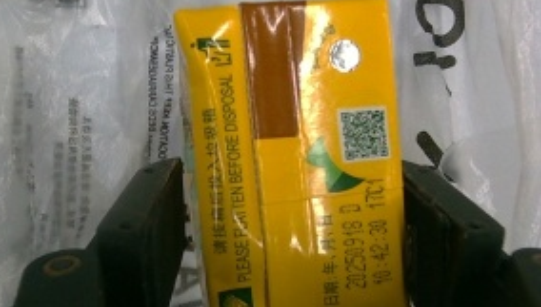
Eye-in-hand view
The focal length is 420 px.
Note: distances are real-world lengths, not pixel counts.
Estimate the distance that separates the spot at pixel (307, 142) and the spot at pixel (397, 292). It's about 35 millimeters.
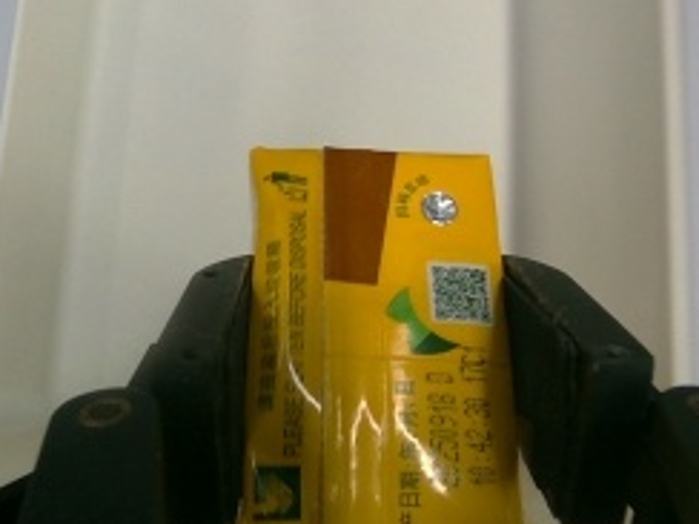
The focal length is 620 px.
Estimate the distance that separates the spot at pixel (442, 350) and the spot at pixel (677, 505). It's about 38 millimeters.
